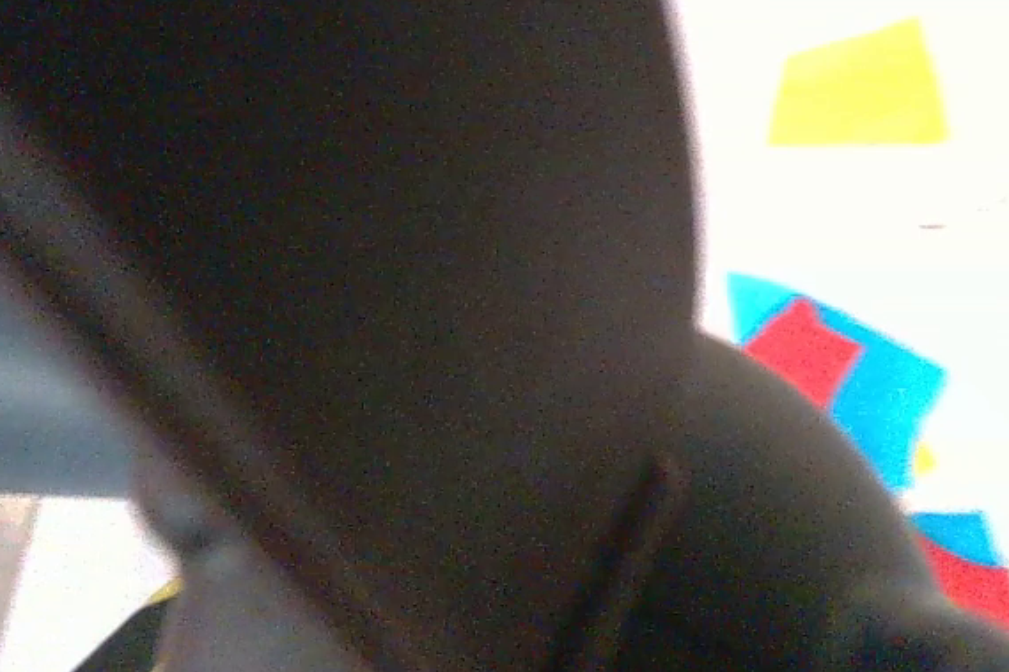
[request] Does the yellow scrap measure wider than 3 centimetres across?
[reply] Yes.
